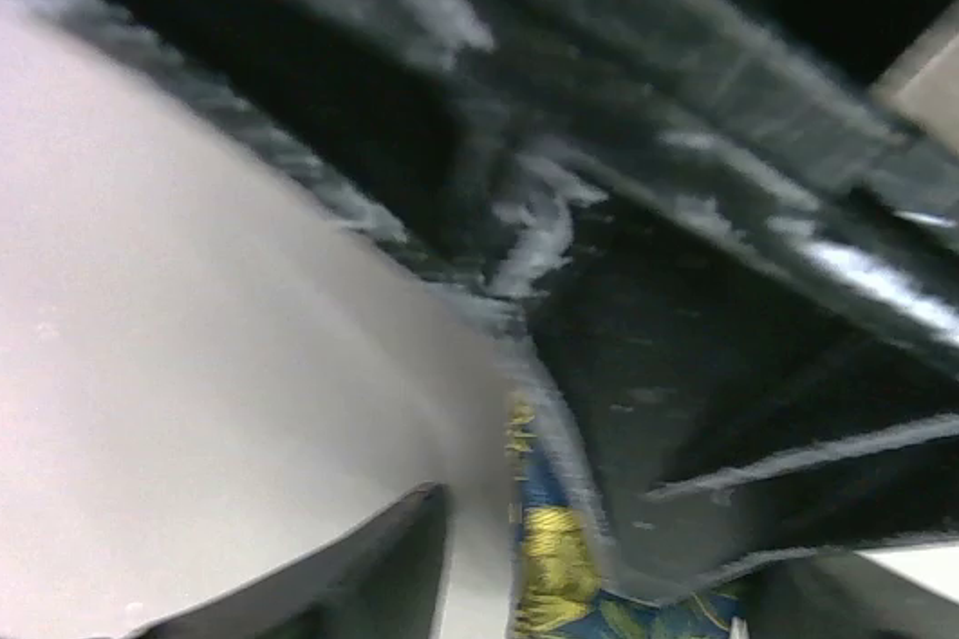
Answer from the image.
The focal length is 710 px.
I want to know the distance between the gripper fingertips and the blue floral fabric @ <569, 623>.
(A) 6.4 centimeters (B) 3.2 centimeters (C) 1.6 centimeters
B
